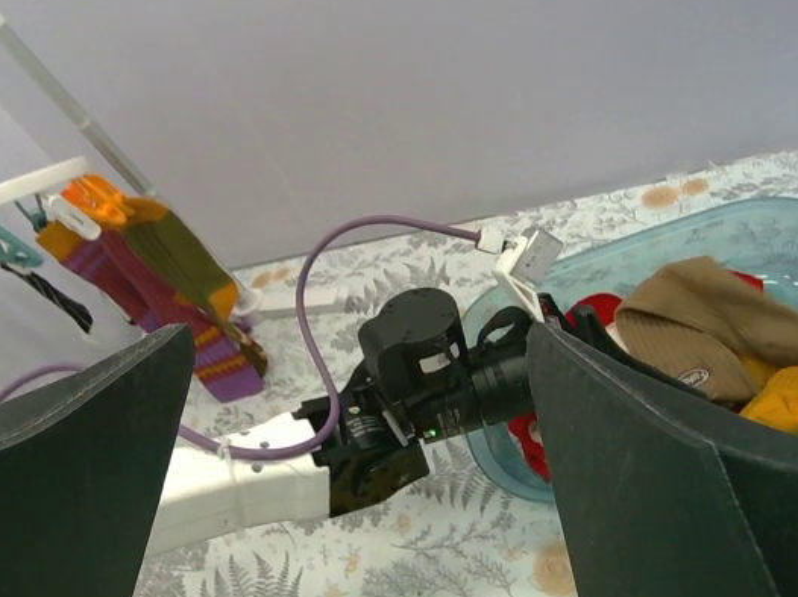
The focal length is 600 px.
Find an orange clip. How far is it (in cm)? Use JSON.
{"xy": [91, 194], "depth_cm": 59.2}
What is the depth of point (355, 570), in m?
0.57
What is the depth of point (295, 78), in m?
0.79
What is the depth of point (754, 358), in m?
0.48
